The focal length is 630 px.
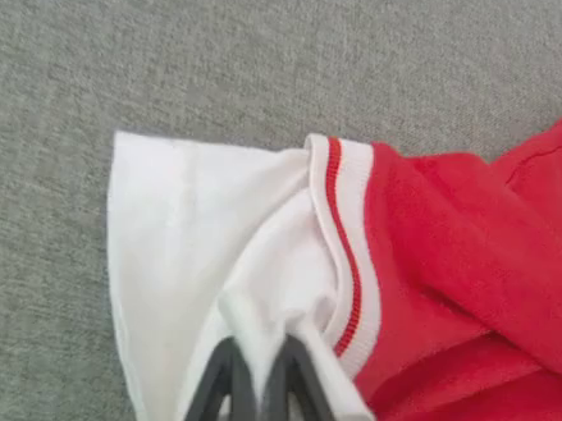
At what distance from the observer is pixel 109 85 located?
0.157m

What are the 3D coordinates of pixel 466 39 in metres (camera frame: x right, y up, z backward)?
(0.068, 0.063, -0.239)

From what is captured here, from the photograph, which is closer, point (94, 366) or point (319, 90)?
point (94, 366)

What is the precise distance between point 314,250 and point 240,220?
0.80 inches

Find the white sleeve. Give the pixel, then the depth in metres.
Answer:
[197,227], 0.148 metres

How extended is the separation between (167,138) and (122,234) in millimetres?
29

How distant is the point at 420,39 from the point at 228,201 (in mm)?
108

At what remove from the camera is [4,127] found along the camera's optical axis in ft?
0.466

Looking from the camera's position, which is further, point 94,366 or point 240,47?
point 240,47

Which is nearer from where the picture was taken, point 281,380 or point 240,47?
point 281,380

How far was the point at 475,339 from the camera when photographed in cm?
17.9

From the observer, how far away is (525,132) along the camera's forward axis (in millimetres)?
235

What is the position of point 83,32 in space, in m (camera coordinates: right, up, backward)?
(-0.048, 0.043, -0.159)

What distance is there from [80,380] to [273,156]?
0.074 meters

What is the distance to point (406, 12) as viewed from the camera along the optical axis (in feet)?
0.742

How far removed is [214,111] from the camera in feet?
0.554

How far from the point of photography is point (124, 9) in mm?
167

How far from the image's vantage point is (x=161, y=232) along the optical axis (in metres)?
0.146
